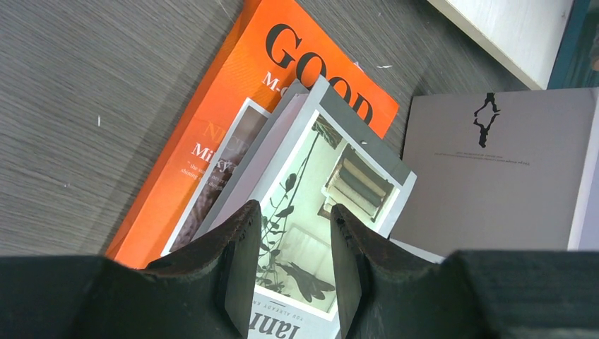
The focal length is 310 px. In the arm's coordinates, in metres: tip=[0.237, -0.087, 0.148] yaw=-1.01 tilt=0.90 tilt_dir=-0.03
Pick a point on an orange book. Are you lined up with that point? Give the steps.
Orange book: pixel (277, 49)
Going straight down, the gripper lands at: (216, 176)
Offset right in the picture ≈ 0.051 m
Offset up in the picture ≈ 0.098 m
Picture right, in the arm's axes = (cos(yaw), sin(yaw)) = (cos(-1.01), sin(-1.01)) = (0.532, -0.847)
Picture up, in the arm's axes = (-sin(yaw), cos(yaw)) = (0.847, 0.532)
Move = offset right × picture right + offset up × picture up = 0.051 × (0.532, -0.847) + 0.098 × (0.847, 0.532) = (0.110, 0.009) m
New position = tip + move = (0.237, -0.087) + (0.110, 0.009) = (0.347, -0.078) m
Length of the move = √(0.110² + 0.009²) = 0.110 m
Lined up (within 0.02 m)? 0.110 ≥ 0.02, so no
